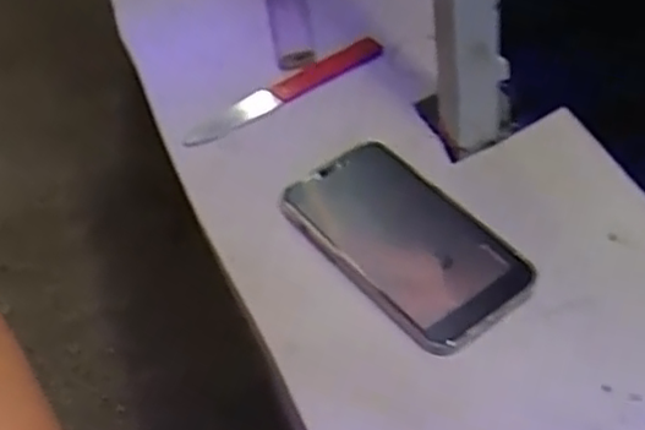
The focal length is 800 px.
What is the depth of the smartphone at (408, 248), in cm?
48.4
